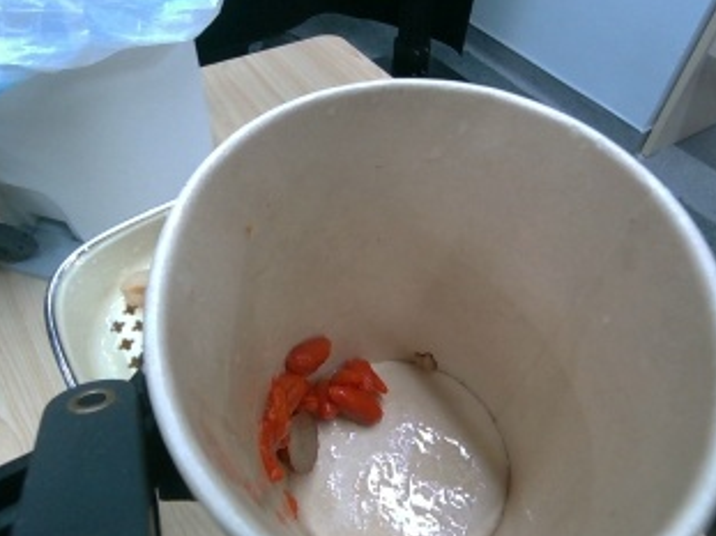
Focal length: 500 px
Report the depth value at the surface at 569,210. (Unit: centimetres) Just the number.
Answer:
9
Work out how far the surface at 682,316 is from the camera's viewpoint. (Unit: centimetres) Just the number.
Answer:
7
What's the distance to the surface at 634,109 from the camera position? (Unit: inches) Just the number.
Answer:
57
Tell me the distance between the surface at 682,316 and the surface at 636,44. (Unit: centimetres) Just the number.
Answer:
162
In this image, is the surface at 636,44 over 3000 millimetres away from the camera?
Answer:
Nope.
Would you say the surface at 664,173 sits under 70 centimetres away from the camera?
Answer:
Nope.
